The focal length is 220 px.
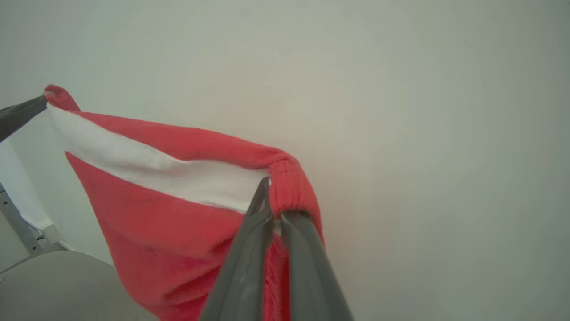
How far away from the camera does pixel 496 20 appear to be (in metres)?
0.19

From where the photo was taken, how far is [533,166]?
0.19 m

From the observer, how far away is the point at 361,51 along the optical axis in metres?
0.24

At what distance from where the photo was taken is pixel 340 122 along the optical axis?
0.879ft

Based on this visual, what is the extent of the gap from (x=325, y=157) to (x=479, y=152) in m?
0.16

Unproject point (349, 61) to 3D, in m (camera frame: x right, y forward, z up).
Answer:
(0.072, 0.250, 0.133)

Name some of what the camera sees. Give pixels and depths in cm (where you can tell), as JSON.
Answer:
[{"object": "pale plain wall", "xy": [423, 134], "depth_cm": 22.2}, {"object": "garment", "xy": [147, 214]}]

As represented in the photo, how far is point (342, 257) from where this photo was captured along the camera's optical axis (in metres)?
0.32

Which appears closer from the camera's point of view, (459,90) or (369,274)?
(459,90)

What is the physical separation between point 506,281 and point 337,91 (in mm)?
284

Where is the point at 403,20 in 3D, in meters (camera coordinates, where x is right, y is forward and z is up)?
(0.122, 0.224, 0.164)

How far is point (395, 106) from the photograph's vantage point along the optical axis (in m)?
0.23

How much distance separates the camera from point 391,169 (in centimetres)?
24.8

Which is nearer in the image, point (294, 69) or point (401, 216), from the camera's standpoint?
point (401, 216)

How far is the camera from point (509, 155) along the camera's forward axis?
0.637 ft

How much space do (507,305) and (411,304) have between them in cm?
10.3

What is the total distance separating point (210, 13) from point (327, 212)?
331 mm

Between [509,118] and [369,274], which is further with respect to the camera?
[369,274]
